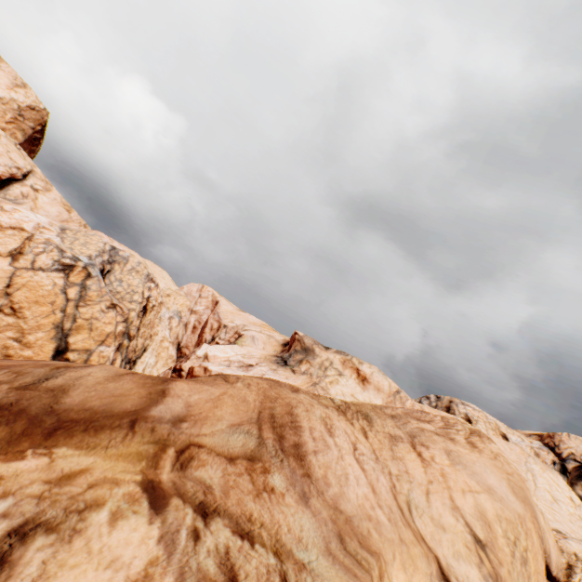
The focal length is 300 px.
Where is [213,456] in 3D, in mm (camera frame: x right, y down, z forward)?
(-1290, 2745, 4920)

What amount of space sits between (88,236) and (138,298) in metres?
8.12

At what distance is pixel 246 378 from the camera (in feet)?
25.0

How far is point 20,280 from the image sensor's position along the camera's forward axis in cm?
2454

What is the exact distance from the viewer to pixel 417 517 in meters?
5.85

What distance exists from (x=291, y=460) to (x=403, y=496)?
270cm

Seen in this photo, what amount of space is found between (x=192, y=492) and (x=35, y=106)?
68.4 meters

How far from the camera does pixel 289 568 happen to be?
3.32 meters

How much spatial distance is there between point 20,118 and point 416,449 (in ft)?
223

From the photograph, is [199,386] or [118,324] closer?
[199,386]

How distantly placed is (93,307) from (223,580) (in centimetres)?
3203

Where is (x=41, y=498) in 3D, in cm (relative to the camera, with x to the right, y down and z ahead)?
(-296, 247, 350)

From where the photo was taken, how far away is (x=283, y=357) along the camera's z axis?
1532 inches

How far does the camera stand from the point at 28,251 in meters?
25.6

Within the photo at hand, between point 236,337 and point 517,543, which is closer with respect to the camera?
point 517,543

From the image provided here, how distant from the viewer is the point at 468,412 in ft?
261

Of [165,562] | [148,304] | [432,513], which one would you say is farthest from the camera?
[148,304]

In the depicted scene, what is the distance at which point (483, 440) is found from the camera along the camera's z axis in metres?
9.49

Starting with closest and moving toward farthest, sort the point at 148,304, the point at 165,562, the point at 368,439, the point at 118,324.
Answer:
1. the point at 165,562
2. the point at 368,439
3. the point at 118,324
4. the point at 148,304

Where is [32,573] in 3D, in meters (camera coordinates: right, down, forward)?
(-2.40, 2.62, 2.74)

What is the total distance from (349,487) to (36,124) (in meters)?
69.0

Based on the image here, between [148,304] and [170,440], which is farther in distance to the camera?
[148,304]

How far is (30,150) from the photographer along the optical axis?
168 ft
